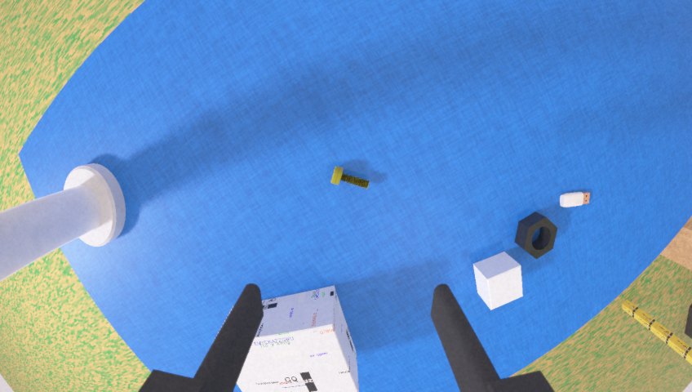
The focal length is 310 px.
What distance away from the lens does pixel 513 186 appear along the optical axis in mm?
274

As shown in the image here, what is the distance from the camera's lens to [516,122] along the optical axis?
0.261m

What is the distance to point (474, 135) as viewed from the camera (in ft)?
0.863

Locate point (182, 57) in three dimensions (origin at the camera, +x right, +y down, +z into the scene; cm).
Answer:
(-15.2, -12.8, 24.3)

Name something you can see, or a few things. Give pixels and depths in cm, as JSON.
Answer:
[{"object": "nut", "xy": [543, 238], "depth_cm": 27.7}, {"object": "box", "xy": [301, 346], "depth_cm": 23.3}, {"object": "bolt", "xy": [348, 179], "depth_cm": 26.0}, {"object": "plug", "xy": [574, 199], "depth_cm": 26.9}, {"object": "cube", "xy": [499, 280], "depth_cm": 25.5}]

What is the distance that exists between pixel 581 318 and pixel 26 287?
8.401 feet

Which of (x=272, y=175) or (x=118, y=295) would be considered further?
(x=118, y=295)

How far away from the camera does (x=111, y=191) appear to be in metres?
0.252

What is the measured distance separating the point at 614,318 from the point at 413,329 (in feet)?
6.221

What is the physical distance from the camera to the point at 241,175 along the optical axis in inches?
10.56

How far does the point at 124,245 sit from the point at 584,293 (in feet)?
1.824

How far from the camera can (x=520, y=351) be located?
1.051 ft

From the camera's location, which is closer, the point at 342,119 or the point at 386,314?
the point at 342,119

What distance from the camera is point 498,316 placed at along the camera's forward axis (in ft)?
1.004

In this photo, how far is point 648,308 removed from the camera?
128.0 cm

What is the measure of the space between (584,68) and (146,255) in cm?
51.3

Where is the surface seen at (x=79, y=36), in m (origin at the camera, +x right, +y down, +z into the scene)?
(-1.201, -0.719, 0.910)

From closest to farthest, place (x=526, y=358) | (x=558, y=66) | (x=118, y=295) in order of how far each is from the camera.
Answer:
1. (x=558, y=66)
2. (x=118, y=295)
3. (x=526, y=358)
